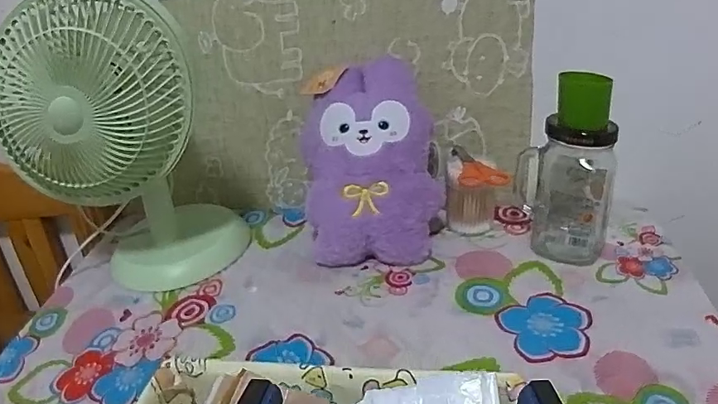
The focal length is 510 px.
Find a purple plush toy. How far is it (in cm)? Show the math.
Pixel: (367, 166)
Opposite edges: (306, 168), (429, 157)
Apparent size = √((429 − 306)² + (168 − 157)²) = 123 px
Real size ≈ 12.7 cm
Depth = focal length × real size / apparent size = 510 × 12.7 / 123 = 52.7 cm
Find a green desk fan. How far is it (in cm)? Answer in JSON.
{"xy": [98, 108], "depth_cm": 35.6}
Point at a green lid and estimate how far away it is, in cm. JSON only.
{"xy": [585, 103], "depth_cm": 42.8}
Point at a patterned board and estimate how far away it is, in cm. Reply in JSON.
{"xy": [371, 26], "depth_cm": 53.1}
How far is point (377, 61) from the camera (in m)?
0.538
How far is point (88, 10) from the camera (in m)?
0.318
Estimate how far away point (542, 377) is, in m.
0.376
